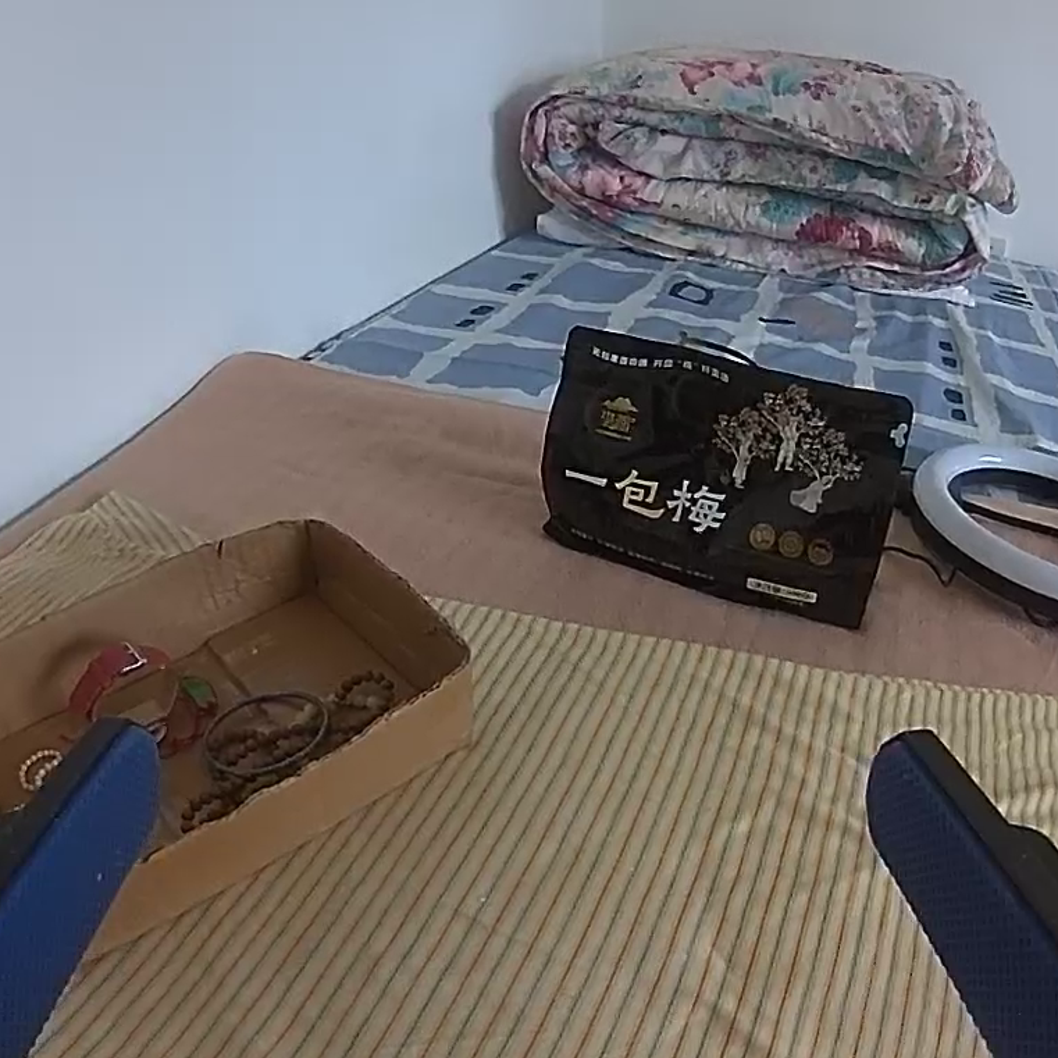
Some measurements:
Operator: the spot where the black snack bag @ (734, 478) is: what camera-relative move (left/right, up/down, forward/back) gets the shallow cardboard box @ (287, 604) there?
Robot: 284mm to the right; 79mm up; 11mm forward
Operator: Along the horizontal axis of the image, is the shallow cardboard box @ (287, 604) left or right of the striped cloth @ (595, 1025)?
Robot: left
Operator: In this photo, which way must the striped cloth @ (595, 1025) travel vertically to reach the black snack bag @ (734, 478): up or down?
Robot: up
